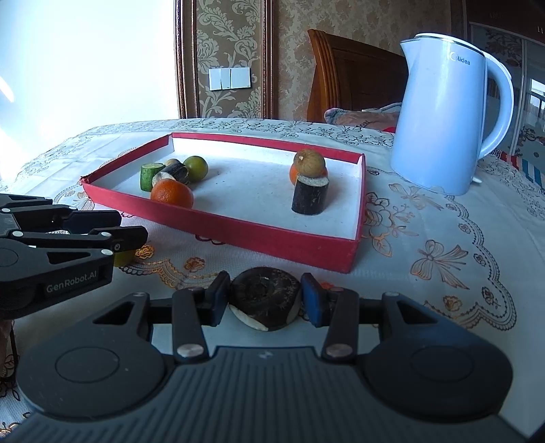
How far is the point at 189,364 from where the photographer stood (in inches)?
2.03

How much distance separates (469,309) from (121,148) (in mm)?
603

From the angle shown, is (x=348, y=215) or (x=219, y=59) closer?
(x=348, y=215)

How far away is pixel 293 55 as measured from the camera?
1.014 metres

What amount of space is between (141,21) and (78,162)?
64.4 centimetres

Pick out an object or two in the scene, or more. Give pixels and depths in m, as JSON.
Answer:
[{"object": "dark chestnut", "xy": [264, 296], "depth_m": 0.123}]

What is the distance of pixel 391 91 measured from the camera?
129.2 centimetres

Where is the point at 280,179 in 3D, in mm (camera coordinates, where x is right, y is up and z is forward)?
(20, 45, 312)

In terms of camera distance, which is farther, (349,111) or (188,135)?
(349,111)

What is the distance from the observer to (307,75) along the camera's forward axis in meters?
1.104

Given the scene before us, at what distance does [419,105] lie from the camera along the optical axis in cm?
28.5

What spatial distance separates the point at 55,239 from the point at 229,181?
226 millimetres

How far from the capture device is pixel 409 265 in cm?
18.8

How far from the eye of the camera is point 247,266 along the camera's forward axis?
19.5 cm

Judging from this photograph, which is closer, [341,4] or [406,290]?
[406,290]

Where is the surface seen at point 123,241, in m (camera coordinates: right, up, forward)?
(-0.098, -0.018, 0.156)

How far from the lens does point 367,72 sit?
45.17 inches

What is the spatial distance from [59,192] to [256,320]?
38.3cm
